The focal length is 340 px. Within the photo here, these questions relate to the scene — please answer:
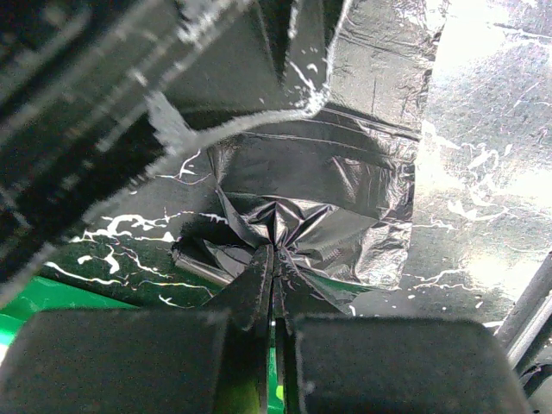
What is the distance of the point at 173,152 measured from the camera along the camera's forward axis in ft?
0.207

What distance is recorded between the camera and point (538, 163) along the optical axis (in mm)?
205

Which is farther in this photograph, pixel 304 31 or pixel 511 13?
pixel 511 13

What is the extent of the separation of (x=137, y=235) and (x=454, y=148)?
0.213 m

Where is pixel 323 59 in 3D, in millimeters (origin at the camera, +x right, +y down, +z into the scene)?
(15, -48, 106)

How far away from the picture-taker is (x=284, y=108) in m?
0.103

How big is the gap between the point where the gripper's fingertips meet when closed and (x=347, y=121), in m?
0.081

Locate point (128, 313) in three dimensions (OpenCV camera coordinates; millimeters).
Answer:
(-15, 11, 34)

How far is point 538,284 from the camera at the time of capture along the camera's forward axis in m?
0.248

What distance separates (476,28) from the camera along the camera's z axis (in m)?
0.172

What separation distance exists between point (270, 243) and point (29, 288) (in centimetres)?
19.7

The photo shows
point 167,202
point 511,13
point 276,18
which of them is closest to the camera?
point 276,18

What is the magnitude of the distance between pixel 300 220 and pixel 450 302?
0.178 meters

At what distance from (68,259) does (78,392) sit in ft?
0.829

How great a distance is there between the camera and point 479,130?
0.643 feet

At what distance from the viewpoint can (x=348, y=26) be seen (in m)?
0.172

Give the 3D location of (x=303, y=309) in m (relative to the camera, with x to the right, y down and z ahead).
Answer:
(0.006, 0.023, 0.079)

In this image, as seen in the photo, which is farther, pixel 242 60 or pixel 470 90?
pixel 470 90

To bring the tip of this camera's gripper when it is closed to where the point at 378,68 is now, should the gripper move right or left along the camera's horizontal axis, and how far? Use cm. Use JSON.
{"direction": "right", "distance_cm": 5.7}

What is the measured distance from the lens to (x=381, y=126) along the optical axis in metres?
0.187

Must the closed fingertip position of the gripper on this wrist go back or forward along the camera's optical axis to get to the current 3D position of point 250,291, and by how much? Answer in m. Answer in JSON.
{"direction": "back", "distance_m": 0.056}

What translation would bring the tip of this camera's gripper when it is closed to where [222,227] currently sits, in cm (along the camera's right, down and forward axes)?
(-3.6, -0.8, 8.0)

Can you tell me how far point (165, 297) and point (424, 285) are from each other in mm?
197

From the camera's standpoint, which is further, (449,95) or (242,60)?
(449,95)

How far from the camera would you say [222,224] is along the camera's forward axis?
22.8cm

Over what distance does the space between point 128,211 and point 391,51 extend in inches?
7.38

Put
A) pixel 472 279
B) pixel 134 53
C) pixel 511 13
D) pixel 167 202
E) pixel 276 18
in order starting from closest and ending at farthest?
pixel 134 53, pixel 276 18, pixel 511 13, pixel 167 202, pixel 472 279
